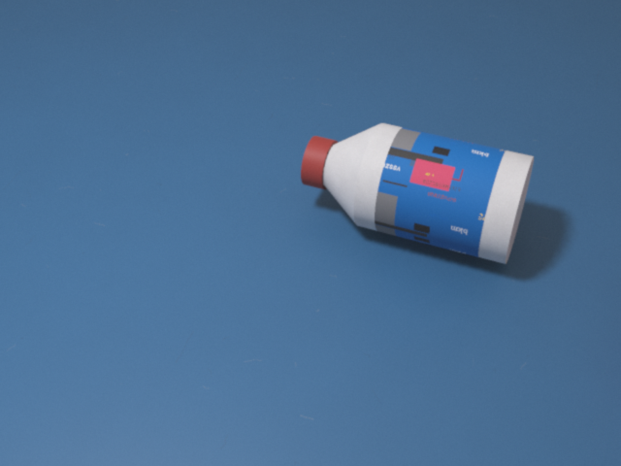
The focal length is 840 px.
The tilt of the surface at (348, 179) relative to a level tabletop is 67°.
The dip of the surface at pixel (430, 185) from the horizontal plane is 47°.
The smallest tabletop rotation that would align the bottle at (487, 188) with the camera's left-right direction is 22°.
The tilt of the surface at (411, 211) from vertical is 13°.
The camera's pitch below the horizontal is 43°.
